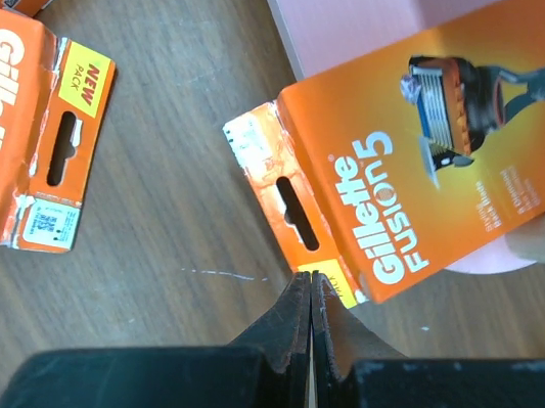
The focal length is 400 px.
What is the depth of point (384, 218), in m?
0.17
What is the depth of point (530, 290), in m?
0.25
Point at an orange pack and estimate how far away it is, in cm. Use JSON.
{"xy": [396, 160], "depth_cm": 17.6}
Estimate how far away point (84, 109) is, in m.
0.19
